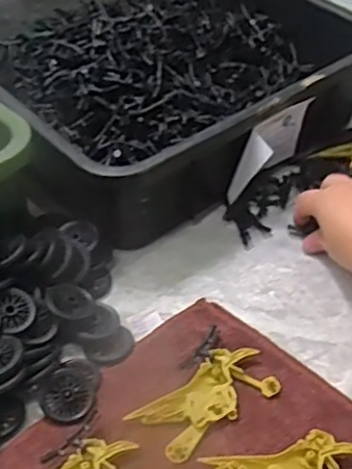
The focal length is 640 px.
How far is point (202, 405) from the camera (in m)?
0.45
